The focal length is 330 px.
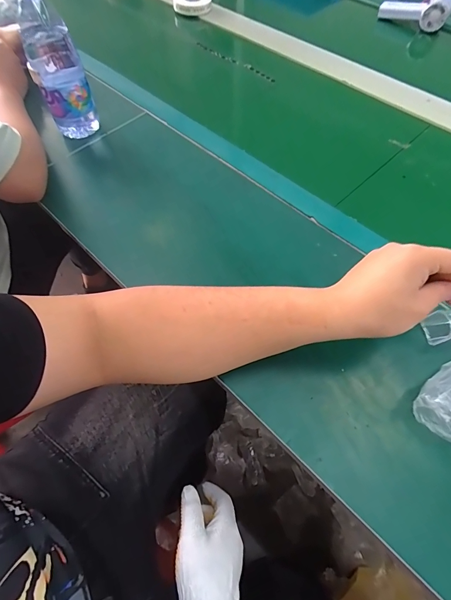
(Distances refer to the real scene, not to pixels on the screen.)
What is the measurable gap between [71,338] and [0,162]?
0.912 feet

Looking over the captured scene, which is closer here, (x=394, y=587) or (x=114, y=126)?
(x=114, y=126)

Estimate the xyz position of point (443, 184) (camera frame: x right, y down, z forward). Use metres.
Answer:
(0.343, -0.182, 0.542)

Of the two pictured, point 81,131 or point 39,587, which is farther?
point 81,131

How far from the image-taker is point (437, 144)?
0.572m

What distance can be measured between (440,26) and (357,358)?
0.881m

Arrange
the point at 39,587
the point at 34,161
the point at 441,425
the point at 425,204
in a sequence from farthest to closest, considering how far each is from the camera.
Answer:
the point at 425,204 → the point at 34,161 → the point at 441,425 → the point at 39,587

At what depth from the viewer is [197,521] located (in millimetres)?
404

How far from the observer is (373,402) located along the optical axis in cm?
35.3

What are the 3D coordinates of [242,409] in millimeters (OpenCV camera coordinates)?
(47, 321, 970)

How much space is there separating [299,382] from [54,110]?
53.3 cm

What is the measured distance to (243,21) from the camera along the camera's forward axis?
32.29 inches

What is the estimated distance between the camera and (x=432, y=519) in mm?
302

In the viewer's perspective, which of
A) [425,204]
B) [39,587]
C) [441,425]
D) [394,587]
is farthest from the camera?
[394,587]

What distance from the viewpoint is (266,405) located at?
344 millimetres

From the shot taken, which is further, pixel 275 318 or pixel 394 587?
pixel 394 587

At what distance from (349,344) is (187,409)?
0.784 ft

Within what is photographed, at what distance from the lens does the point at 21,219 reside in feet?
2.292

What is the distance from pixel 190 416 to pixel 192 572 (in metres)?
0.181

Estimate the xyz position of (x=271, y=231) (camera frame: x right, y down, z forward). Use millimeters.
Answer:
(78, -118, 582)

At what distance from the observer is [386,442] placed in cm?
33.4

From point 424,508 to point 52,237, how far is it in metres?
0.824

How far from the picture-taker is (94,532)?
14.66 inches
